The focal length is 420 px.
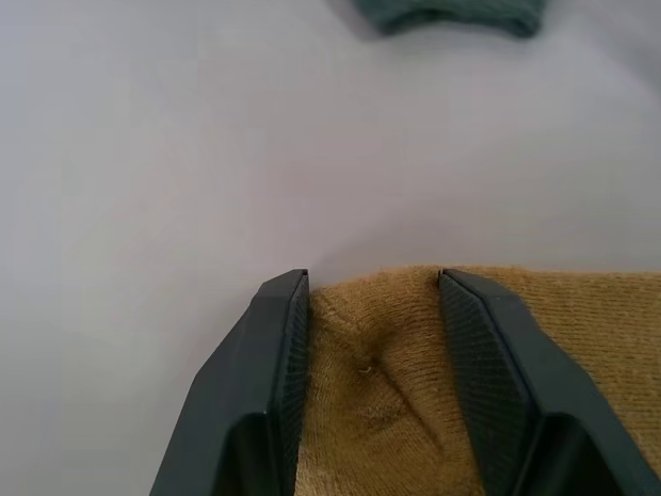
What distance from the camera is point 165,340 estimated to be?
9.6cm

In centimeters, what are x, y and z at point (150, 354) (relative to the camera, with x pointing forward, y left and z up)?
(9.4, 4.0, -2.4)

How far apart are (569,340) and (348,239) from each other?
0.06 meters

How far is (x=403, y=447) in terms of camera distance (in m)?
0.09

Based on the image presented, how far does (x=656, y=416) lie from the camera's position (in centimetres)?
8.6

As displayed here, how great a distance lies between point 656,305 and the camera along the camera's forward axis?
0.10 m

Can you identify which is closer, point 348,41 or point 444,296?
point 444,296

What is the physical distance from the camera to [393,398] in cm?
9.5

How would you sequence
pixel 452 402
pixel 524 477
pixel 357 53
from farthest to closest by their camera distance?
1. pixel 357 53
2. pixel 452 402
3. pixel 524 477

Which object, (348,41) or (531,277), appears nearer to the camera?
(531,277)

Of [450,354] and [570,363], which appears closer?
[570,363]

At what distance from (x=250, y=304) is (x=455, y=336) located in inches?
1.73

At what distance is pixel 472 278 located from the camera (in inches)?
3.57

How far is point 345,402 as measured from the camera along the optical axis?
0.09m

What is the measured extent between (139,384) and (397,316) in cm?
5.9

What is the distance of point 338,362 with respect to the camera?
0.313 feet

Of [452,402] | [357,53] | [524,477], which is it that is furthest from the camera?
[357,53]

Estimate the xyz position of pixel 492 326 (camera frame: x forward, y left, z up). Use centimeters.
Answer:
(7.1, -2.8, -1.3)

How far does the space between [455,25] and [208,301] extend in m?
0.14

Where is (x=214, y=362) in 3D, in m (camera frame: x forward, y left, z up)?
(0.069, 0.019, -0.019)

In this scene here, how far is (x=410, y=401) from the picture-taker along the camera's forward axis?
93 mm

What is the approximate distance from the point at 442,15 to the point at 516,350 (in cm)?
13.9
